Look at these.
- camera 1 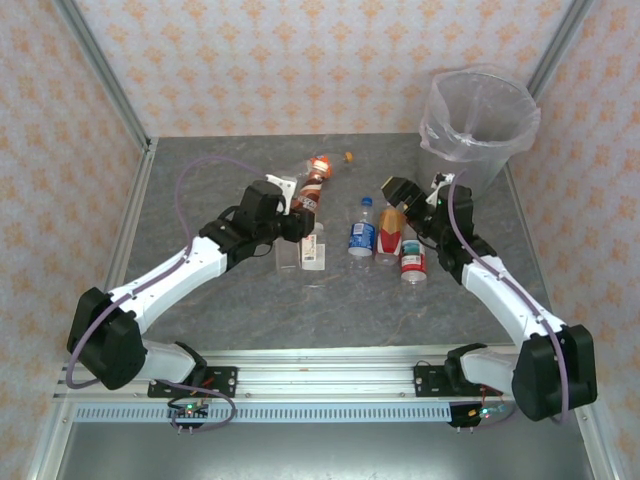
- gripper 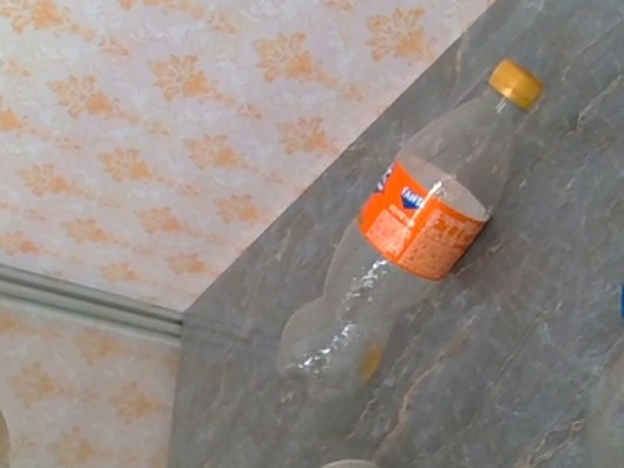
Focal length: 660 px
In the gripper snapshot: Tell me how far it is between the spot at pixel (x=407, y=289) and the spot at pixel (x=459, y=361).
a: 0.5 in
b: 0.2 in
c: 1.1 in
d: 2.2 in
d

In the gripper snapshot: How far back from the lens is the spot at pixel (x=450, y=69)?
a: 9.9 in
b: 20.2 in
b

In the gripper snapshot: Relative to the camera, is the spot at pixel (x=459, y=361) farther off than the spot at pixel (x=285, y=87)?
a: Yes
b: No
b

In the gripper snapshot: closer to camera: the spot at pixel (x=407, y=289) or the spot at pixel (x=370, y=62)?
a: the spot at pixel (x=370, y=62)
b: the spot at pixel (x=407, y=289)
b

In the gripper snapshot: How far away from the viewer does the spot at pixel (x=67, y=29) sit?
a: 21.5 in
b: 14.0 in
a

